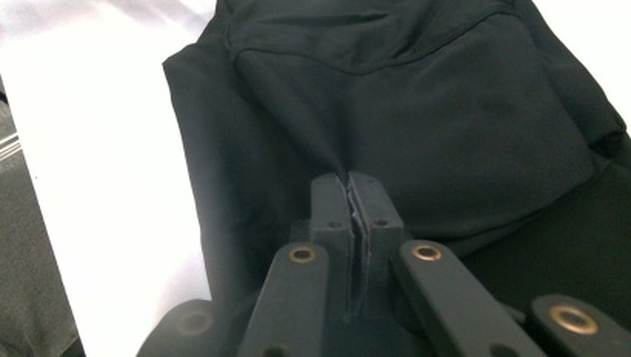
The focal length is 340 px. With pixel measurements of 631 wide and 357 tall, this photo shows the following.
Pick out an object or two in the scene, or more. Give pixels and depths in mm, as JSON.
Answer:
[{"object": "fabric", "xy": [417, 88], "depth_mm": 196}]

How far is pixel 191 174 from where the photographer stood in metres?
0.162

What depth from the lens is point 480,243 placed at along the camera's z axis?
14.3cm

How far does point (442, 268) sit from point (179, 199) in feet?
0.446

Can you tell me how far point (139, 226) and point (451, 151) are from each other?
160mm

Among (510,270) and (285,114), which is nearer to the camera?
(510,270)

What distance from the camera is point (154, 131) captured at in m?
0.191

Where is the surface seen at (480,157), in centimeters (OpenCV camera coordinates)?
(8.4, -1.1, 17.0)

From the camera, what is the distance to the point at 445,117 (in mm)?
184

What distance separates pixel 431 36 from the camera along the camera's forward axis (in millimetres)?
218

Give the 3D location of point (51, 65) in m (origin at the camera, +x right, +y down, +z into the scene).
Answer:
(-0.184, -0.079, 0.230)

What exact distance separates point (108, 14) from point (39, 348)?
300 millimetres

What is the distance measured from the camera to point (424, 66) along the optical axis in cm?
20.4

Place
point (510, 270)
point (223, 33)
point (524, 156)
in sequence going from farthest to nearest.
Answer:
point (223, 33) → point (524, 156) → point (510, 270)

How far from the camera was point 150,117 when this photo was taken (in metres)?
0.197

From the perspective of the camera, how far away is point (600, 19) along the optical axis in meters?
0.209

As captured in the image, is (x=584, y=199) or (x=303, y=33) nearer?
(x=584, y=199)

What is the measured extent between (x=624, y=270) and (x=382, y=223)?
10.5 centimetres
